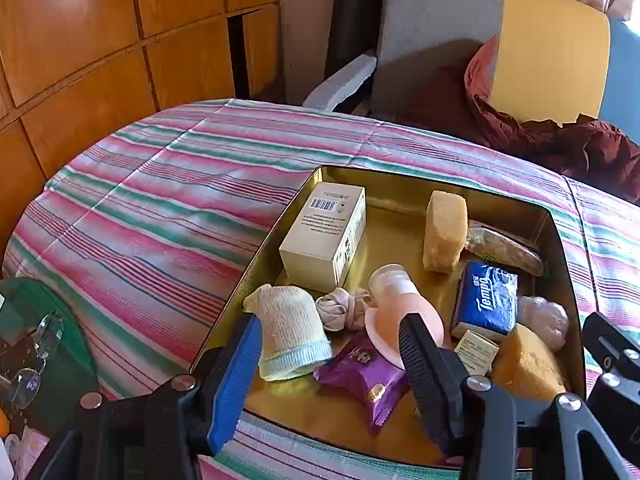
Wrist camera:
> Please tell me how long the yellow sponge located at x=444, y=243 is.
0.075 metres
